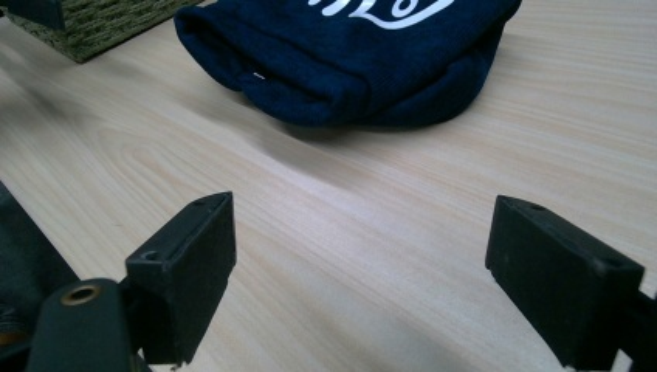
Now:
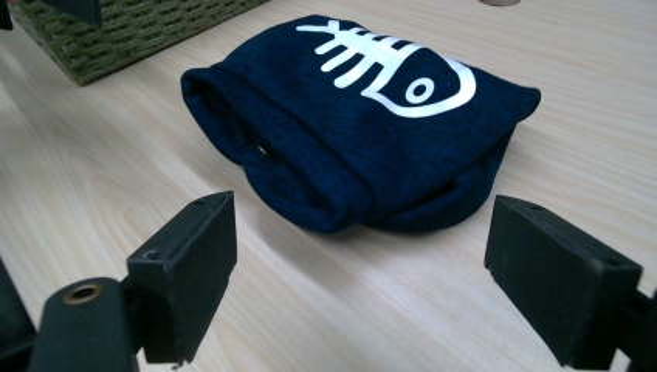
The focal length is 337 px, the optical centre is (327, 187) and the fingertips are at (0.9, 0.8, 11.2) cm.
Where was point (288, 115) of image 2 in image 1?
[281, 40]
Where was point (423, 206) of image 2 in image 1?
[419, 93]
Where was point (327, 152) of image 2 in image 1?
[321, 64]
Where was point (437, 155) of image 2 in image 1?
[427, 48]
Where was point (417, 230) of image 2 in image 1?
[416, 124]
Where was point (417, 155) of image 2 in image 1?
[408, 53]
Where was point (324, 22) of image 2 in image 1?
out of view
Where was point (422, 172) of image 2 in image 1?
[413, 62]
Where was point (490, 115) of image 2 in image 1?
[474, 7]
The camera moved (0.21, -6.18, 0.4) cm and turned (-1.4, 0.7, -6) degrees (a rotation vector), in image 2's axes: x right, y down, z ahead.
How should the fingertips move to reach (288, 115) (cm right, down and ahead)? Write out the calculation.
Same point in image 1: (281, 40)
Lens distortion: small
With the camera's turn undone = (281, 40) rotated by (1.4, -0.7, 6) degrees = (293, 26)
Disparity in y = 26 - 115 = -89 px
Pixels from centre = 26 - 187 = -161 px
Depth = (focal length * move down - pixels from centre * move ahead) / disparity = (337 * (-6.18) - (-161) * 0.4) / (-89) = (-2082.66 - (-64.4)) / (-89) = -2018.26 / (-89) = 22.7 cm
Right of the camera = (x - centre x) * depth / focal length = (288 - 327) * 22.7 / 337 = -2.6 cm
Down from the camera = (y - centre y) * depth / focal length = (115 - 187) * 22.7 / 337 = -4.8 cm
Offset = (right, down, depth) - fingertips = (-2.6, -4.8, 22.7) - (0.9, 0.8, 11.2) = (-3.5, -5.6, 11.5) cm
Is that point where the fingertips would close? no
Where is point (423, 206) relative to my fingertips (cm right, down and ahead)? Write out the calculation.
Same point in image 1: (419, 93)
Lens distortion: small
With the camera's turn undone = (419, 93) rotated by (1.4, -0.7, 6) degrees = (425, 94)
Disparity in y = 94 - 206 = -112 px
Pixels from centre = 94 - 187 = -93 px
Depth = (focal length * move down - pixels from centre * move ahead) / disparity = (337 * (-6.18) - (-93) * 0.4) / (-112) = (-2082.66 - (-37.2)) / (-112) = -2045.46 / (-112) = 18.3 cm
Right of the camera = (x - centre x) * depth / focal length = (423 - 327) * 18.3 / 337 = 5.2 cm
Down from the camera = (y - centre y) * depth / focal length = (206 - 187) * 18.3 / 337 = 1.0 cm
Offset = (right, down, depth) - fingertips = (5.2, 1.0, 18.3) - (0.9, 0.8, 11.2) = (4.3, 0.2, 7.1) cm
Is that point where the fingertips would close? no
